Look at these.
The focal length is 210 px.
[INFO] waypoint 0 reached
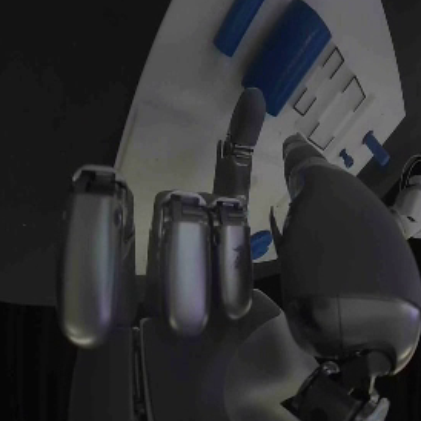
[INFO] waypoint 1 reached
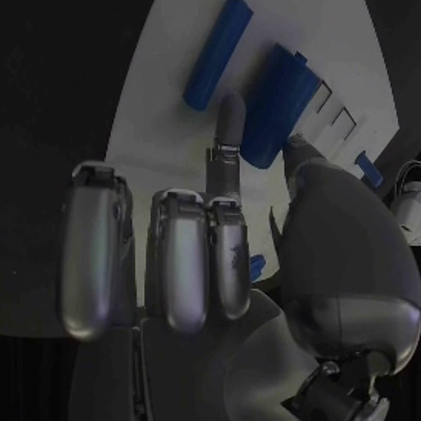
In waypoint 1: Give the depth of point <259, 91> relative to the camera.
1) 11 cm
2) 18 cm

1

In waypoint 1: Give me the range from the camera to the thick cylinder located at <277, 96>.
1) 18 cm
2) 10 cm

2

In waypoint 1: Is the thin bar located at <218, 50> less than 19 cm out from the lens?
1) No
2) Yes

2

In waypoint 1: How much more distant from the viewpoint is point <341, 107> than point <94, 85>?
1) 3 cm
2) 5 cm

2

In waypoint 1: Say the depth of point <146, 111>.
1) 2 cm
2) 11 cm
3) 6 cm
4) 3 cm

2

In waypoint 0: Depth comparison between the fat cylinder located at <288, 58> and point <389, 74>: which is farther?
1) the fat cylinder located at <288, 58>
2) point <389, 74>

2

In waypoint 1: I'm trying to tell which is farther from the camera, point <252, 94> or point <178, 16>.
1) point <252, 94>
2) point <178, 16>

1

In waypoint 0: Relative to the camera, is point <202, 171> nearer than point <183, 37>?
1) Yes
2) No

2

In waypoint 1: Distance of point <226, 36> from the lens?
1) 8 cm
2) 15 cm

1

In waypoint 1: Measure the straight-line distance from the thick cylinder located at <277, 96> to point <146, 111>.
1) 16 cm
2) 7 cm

2

